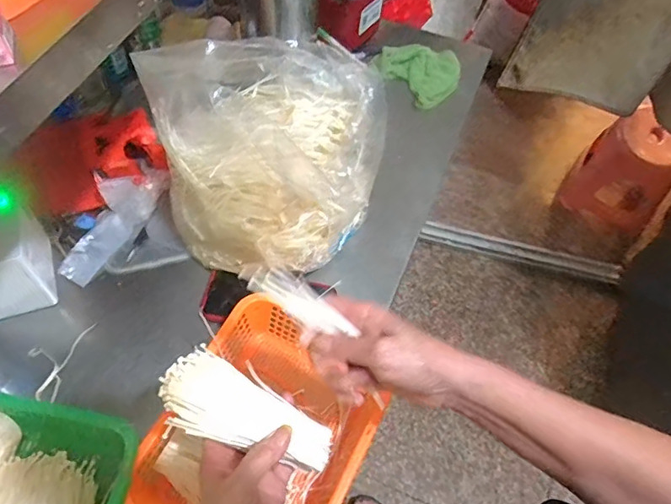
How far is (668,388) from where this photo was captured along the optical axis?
1.487m

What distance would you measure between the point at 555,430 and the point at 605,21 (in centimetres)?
121.9

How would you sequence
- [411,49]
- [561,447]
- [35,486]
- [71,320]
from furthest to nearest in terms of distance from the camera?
[411,49] → [71,320] → [35,486] → [561,447]

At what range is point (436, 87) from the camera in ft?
2.972

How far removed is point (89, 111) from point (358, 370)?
0.650 m

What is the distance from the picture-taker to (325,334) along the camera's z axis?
39.7 cm

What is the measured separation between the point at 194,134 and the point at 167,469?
37.2 cm

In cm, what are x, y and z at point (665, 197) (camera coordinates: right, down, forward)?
(109.1, -17.2, 179.0)

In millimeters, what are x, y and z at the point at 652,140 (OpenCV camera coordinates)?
(924, -316, 1591)

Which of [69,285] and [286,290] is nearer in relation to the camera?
[286,290]

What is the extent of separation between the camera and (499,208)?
1.921 m

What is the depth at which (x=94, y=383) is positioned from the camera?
0.596 m

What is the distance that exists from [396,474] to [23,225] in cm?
108.0

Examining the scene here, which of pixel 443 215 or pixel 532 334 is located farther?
pixel 443 215

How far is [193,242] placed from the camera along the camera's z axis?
0.653m

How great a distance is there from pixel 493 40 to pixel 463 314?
1194mm

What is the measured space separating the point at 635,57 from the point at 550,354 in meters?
0.813

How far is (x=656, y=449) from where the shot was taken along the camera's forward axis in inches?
13.84

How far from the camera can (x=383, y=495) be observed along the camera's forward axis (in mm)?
1266

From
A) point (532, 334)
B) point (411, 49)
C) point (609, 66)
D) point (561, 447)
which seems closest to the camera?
point (561, 447)

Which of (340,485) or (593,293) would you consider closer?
(340,485)

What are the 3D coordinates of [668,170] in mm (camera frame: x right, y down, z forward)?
(1027, -244, 1682)

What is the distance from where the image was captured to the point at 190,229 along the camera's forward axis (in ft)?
2.087
